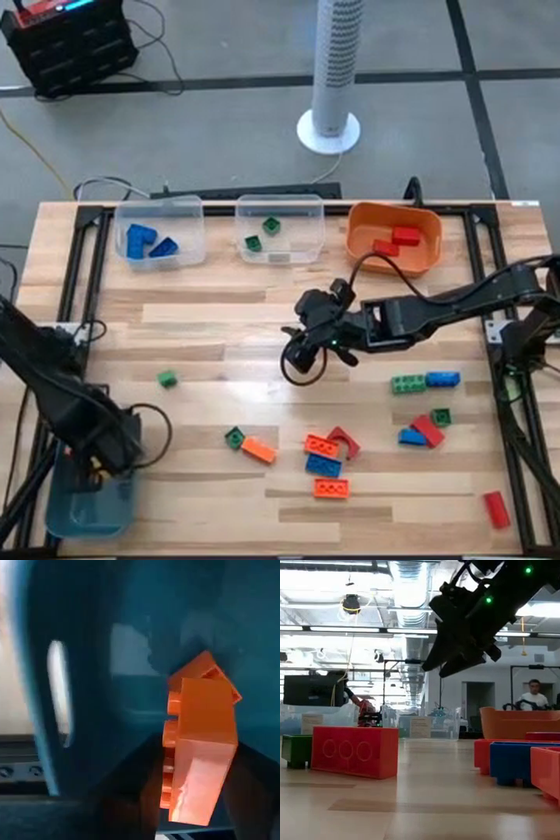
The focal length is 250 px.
> Measure the spot at pixel column 235, row 744 to the orange block seen at column 195, row 746, straight line. I need it in cm. Tell me briefly.
Just about 1.3 centimeters.
> The spot at pixel column 74, row 788 and the spot at pixel column 213, row 634: distance in cm? Answer in a sentence.
My estimate is 11.7 centimeters.
> Range to the orange block seen at column 195, row 746 in cm? Tell me briefly.
8.0 centimeters.
> What depth does the camera see the spot at pixel column 242, row 794 at in cm? Tell me briefly.
Maybe 7.4 centimeters.
> What depth would a depth sensor at the camera report for the spot at pixel column 74, row 788 in cm? Tell me briefly.
Roughly 12.9 centimeters from the viewpoint.
> I need to know which of the spot at pixel column 235, row 744 and the spot at pixel column 213, row 634 is farther from the camera. Answer in a sentence.
The spot at pixel column 213, row 634 is the farther one.
> Which is nearest the camera out of the spot at pixel column 109, row 744 and the spot at pixel column 65, row 801? Answer in a sentence.
Pretty sure it's the spot at pixel column 65, row 801.
